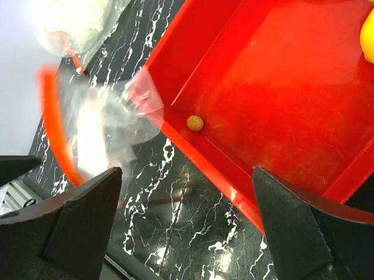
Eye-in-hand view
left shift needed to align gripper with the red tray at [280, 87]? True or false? False.
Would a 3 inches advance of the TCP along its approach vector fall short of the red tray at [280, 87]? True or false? True.
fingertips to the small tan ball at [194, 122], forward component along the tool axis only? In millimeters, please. 148 millimeters.
